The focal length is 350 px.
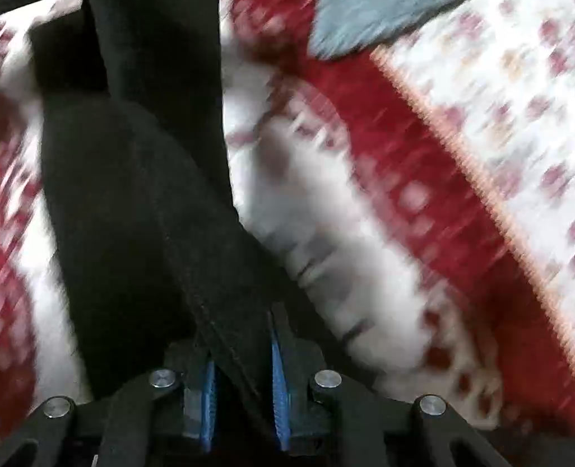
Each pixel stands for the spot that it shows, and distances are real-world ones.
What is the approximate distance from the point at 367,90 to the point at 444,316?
0.751 ft

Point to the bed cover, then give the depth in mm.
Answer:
[356, 106], 340 mm

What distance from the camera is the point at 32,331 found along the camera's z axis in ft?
0.689

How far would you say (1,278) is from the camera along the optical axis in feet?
0.760

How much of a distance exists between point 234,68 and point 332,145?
15.8cm

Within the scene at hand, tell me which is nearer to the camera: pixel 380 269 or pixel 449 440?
pixel 449 440

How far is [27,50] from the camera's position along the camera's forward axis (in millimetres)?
296

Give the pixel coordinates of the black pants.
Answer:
[143,150]

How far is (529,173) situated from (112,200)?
0.344m

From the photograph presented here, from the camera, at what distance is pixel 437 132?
0.292 meters

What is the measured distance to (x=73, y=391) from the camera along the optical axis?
0.195 metres

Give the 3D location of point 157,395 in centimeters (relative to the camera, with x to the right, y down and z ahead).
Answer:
(-2.8, 3.7, 6.8)

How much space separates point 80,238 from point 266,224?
0.148 meters

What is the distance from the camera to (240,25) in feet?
1.225

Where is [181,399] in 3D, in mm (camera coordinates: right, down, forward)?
(-23, 39, 71)

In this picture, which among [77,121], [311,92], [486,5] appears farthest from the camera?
[311,92]

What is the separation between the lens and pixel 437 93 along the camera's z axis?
0.940 feet

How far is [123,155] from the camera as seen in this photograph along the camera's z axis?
0.265m

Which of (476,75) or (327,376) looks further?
(476,75)
